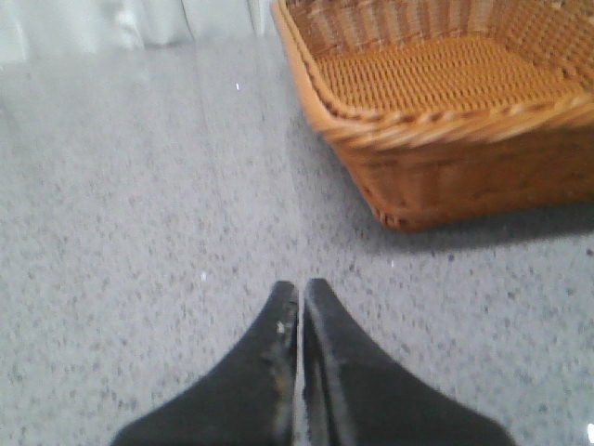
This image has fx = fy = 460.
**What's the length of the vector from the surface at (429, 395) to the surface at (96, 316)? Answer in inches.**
Approximately 6.8 inches.

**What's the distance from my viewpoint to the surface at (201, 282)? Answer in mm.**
Approximately 209 millimeters.

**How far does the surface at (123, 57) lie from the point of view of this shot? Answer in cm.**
Approximately 57.2 centimeters.

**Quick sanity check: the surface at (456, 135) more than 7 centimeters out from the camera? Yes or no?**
Yes.

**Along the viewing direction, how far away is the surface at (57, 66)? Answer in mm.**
Approximately 562 millimeters.

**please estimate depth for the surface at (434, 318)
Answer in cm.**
Approximately 17.9 centimeters.

